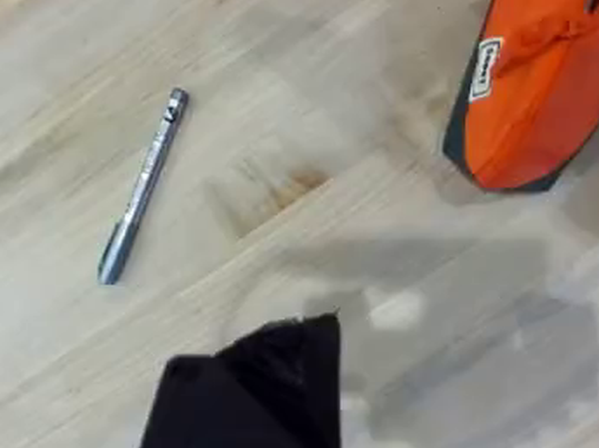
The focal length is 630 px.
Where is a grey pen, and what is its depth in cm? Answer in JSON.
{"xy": [144, 184], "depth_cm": 43.6}
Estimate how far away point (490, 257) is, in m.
0.425
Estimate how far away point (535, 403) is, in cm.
42.2
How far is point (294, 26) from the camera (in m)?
0.436
